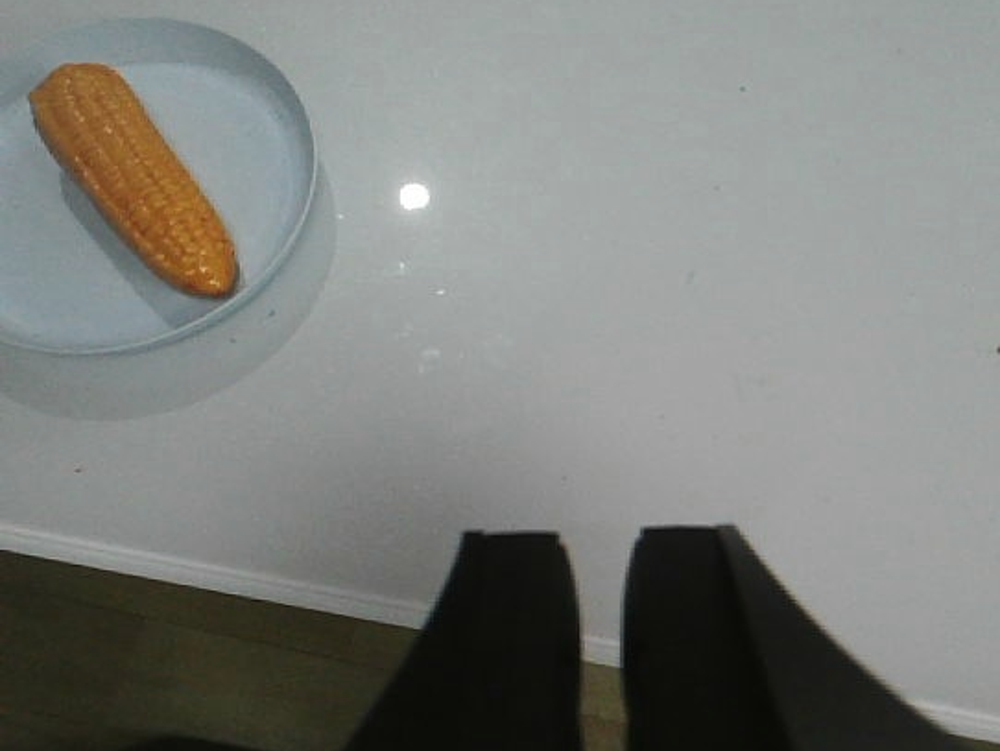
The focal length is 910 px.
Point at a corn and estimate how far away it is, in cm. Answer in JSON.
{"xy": [96, 128], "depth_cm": 41.4}
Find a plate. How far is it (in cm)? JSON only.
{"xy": [80, 294], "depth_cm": 42.2}
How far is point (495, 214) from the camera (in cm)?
45.0
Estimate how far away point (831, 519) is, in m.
0.398
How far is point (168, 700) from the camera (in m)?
1.033
